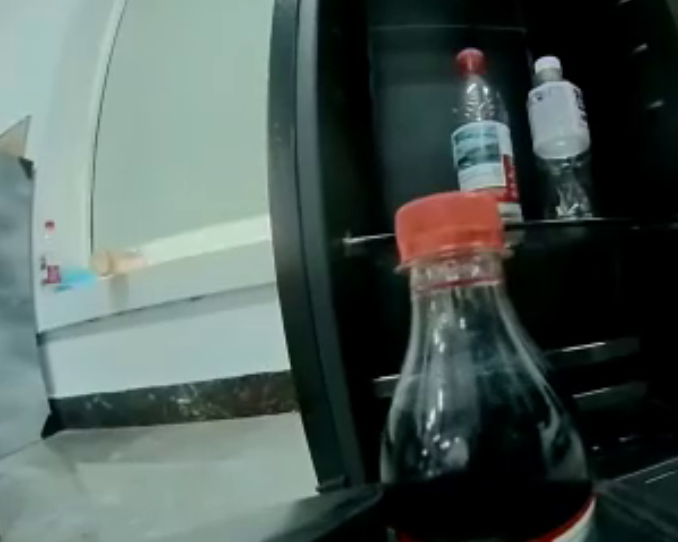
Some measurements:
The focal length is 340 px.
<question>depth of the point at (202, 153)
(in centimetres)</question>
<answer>Somewhere near 116.8 cm.</answer>
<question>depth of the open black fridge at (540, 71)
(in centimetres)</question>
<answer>Somewhere near 32.6 cm.</answer>
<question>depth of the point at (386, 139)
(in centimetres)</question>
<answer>Somewhere near 54.4 cm.</answer>
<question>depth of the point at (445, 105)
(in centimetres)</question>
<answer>Somewhere near 52.9 cm.</answer>
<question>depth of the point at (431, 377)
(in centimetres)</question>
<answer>Somewhere near 8.0 cm.</answer>
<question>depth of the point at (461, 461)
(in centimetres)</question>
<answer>Somewhere near 6.6 cm.</answer>
